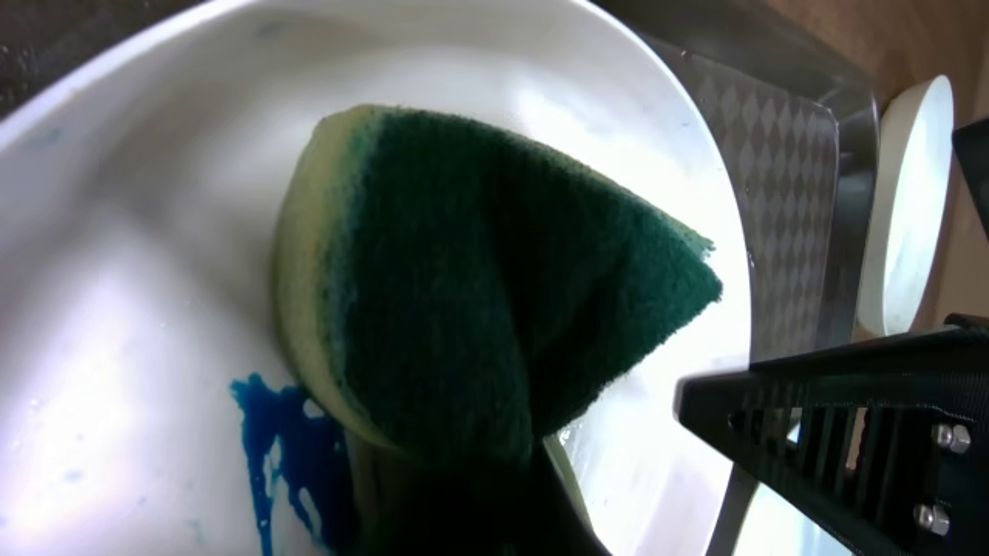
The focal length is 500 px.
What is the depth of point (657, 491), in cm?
17.0
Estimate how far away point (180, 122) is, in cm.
7.5
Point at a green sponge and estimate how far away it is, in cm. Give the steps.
Pixel: (486, 278)
Edges: (283, 206), (619, 374)
Apparent span = √((619 - 283)² + (374 - 206)²) = 376 px
Physical span ≈ 6.3 cm
Distance = focal length · physical span / apparent span = 500 · 6.3 / 376 = 8.4 cm
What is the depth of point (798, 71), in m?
0.199
